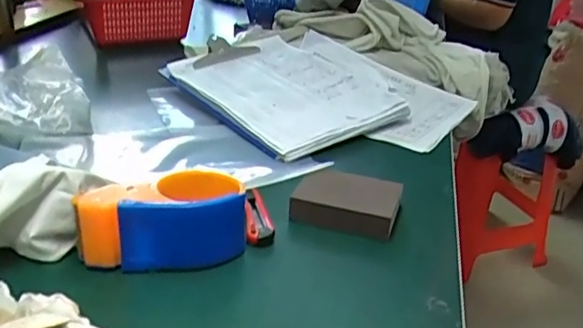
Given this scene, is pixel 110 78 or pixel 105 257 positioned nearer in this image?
pixel 105 257

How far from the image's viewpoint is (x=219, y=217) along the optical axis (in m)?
0.455

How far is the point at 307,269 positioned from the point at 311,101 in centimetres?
32.7

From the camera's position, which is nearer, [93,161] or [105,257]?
[105,257]

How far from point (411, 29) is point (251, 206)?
564mm

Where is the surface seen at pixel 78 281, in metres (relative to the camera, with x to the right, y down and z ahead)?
(-0.173, 0.096, 0.451)

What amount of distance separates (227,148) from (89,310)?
29.0 cm

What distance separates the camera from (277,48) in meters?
0.920

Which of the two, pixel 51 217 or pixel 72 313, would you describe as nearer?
pixel 72 313

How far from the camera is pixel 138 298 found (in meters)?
0.446

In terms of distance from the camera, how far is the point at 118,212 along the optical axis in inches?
17.04

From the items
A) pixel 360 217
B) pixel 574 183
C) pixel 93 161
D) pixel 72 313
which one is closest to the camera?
pixel 72 313

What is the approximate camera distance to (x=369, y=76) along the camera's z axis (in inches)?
32.95

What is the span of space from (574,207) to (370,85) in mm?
1772

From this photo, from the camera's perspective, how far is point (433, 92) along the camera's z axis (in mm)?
881

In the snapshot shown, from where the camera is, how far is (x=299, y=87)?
797 millimetres

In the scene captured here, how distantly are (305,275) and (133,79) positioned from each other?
26.49 inches

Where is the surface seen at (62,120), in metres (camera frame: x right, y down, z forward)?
(-0.290, -0.055, 0.704)

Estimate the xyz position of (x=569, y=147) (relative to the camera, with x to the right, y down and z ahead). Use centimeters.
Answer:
(86.0, -5.1, 171.7)

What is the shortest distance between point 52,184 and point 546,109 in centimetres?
154.2

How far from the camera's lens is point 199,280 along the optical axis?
0.455 metres

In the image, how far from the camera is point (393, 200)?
0.553 metres

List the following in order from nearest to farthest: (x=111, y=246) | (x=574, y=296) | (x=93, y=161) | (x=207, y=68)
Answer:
1. (x=111, y=246)
2. (x=93, y=161)
3. (x=207, y=68)
4. (x=574, y=296)
